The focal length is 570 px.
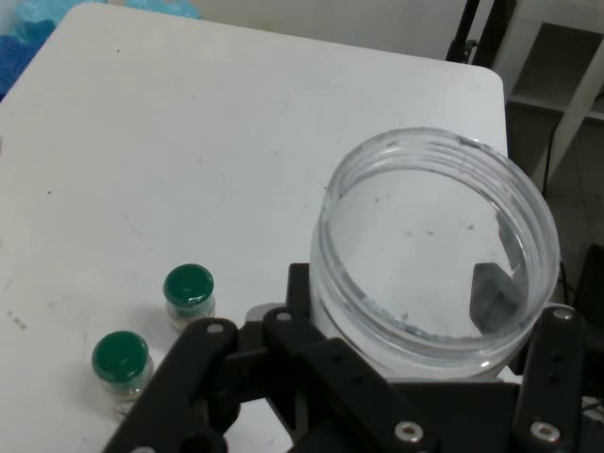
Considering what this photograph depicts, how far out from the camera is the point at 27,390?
18.52 inches

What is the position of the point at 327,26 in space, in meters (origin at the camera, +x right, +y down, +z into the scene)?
(0.045, -0.372, 1.072)

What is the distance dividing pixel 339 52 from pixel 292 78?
0.085 metres

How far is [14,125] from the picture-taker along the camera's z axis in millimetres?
647

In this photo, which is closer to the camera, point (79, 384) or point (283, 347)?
point (283, 347)

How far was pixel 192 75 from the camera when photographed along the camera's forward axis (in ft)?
2.351

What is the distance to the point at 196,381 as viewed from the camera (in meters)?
0.120

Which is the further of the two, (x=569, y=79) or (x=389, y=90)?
(x=569, y=79)

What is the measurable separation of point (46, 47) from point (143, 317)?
1.373 feet

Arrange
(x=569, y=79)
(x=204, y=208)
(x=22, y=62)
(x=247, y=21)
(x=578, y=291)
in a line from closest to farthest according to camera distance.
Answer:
(x=204, y=208) < (x=22, y=62) < (x=247, y=21) < (x=578, y=291) < (x=569, y=79)

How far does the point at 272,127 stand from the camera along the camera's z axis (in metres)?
0.671

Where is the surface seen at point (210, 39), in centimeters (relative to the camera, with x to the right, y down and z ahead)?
(-12.2, -24.8, 76.3)

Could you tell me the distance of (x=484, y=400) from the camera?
0.115 metres

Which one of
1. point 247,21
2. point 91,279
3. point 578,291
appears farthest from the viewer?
point 578,291

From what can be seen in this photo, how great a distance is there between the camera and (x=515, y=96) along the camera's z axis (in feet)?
4.057

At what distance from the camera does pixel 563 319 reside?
5.58 inches

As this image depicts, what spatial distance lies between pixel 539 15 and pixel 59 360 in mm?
993

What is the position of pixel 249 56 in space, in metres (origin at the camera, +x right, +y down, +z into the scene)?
(-0.070, -0.222, 0.748)

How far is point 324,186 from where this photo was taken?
622 mm

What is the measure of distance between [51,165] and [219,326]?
1.773 feet

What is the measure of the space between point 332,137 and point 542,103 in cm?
75.8

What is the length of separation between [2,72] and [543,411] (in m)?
0.860

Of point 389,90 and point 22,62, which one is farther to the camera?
point 22,62
